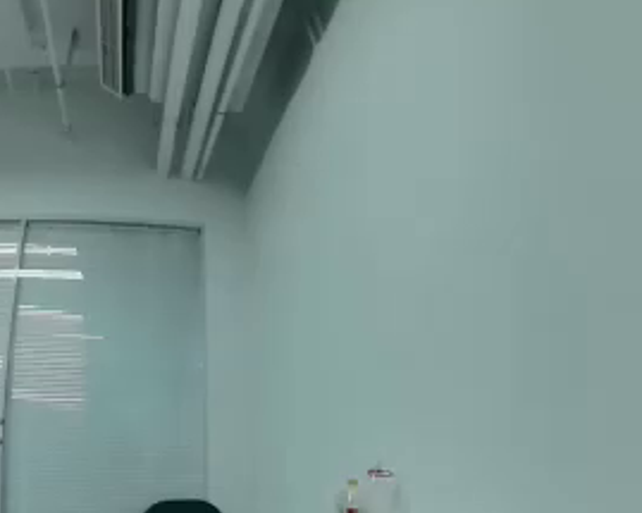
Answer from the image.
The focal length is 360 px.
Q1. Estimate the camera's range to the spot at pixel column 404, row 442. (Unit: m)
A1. 0.880 meters

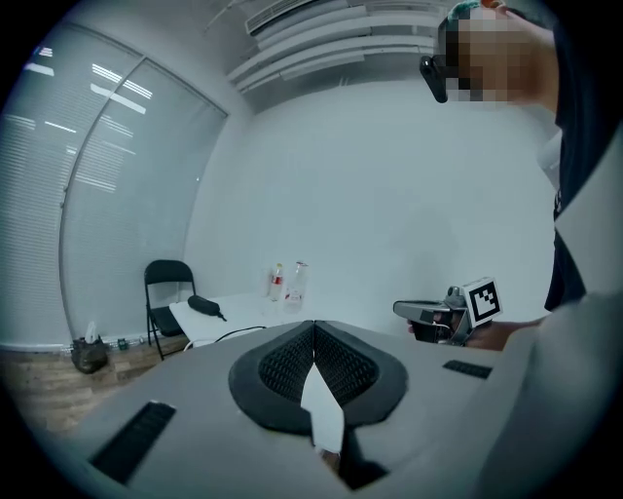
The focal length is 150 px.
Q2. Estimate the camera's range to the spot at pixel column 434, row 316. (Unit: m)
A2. 0.200 meters

